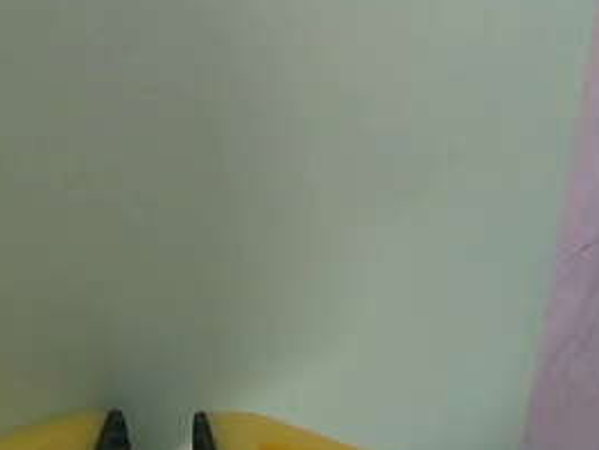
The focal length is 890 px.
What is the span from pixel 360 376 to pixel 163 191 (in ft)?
0.148

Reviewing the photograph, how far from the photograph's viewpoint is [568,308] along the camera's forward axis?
0.151 meters

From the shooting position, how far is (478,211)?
0.409 ft

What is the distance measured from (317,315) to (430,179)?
0.073 feet

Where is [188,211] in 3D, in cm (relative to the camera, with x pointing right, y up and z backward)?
(-1.1, 0.1, -9.1)

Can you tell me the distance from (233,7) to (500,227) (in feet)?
0.197

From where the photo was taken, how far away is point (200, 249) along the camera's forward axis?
0.094 m

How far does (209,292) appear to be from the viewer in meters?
0.097

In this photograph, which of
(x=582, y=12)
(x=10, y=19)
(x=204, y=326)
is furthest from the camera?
(x=582, y=12)

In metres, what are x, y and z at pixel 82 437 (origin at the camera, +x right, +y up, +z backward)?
(-0.020, -0.019, -0.082)

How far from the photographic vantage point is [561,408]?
162 mm

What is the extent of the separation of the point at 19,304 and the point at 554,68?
8.0cm

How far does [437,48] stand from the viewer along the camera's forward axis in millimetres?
107

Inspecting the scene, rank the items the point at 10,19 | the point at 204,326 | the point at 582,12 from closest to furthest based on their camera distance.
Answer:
1. the point at 10,19
2. the point at 204,326
3. the point at 582,12

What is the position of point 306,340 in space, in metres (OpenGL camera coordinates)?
(0.000, -0.014, -0.110)

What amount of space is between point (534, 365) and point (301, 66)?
76mm

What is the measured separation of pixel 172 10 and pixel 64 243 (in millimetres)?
24

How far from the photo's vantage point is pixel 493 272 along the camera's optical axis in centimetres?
13.2

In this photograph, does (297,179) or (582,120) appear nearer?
(297,179)

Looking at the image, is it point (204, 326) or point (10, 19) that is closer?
point (10, 19)

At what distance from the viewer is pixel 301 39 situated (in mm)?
92

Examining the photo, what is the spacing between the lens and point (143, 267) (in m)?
0.089

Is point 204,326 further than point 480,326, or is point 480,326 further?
point 480,326
